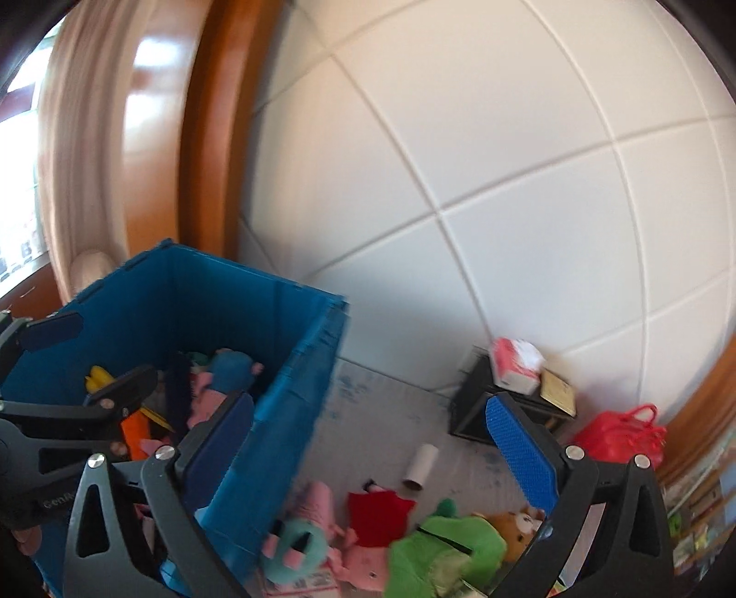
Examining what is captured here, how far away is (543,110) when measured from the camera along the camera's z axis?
33.4 centimetres

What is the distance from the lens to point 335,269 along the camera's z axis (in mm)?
608

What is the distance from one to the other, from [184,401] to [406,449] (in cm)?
44.6

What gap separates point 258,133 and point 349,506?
73.6cm

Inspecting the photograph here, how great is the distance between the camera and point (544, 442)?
0.07 metres

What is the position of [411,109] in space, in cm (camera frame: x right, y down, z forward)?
(7.3, -35.0, 40.7)

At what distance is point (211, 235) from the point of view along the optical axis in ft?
1.70

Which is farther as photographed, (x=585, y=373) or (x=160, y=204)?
(x=585, y=373)

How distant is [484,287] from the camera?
0.54 m

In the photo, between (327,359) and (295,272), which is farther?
(295,272)

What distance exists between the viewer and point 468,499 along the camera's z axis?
0.46 m

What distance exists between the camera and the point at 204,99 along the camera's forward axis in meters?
0.36

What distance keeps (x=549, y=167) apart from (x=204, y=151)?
65.7 centimetres

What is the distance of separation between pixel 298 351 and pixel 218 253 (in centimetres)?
37.4

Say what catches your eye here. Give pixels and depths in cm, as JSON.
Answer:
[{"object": "floor", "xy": [382, 414], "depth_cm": 60.5}]

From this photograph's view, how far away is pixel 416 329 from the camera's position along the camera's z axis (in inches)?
24.76

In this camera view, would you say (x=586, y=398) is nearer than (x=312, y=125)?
No

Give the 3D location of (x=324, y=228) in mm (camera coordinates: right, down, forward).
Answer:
(-96, -164, 568)
